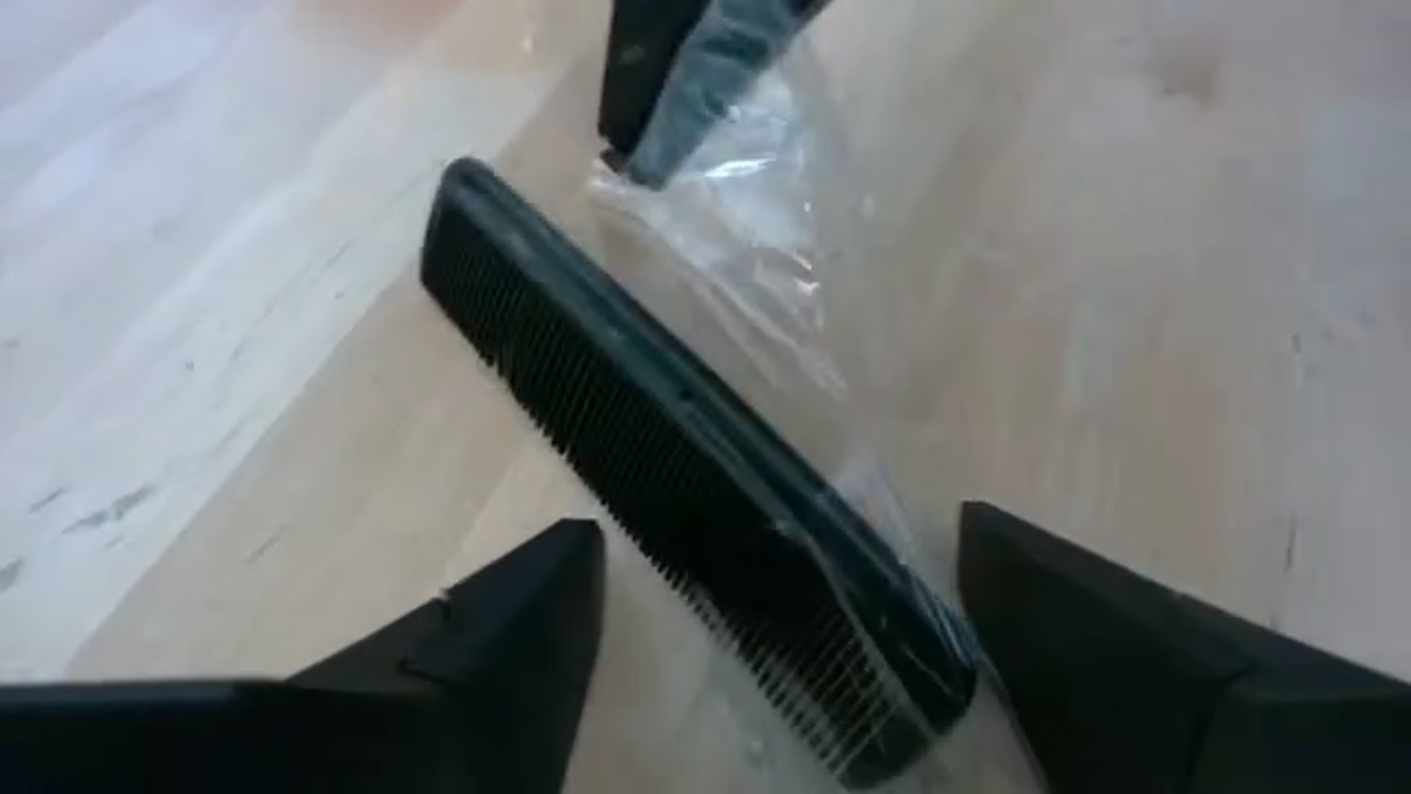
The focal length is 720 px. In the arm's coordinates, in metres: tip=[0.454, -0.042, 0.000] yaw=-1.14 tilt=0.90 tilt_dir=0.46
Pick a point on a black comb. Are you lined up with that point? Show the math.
Black comb: at (752, 537)
Spot straight below the gripper: (777, 529)
Error right in the picture ≈ -0.003 m
Error up in the picture ≈ -0.005 m
Picture right, in the arm's axes = (cos(yaw), sin(yaw)) = (cos(-1.14), sin(-1.14)) = (0.418, -0.909)
Picture up, in the arm's axes = (-sin(yaw), cos(yaw)) = (0.909, 0.418)
Move = error right × picture right + error up × picture up = -0.003 × (0.418, -0.909) + (-0.005) × (0.909, 0.418) = (-0.006, 0.001) m
New position = tip + move = (0.454, -0.042) + (-0.006, 0.001) = (0.448, -0.041) m
Length of the move = √((-0.006)² + 0.001²) = 0.006 m
Lined up (within 0.02 m)? 0.006 < 0.02, so yes
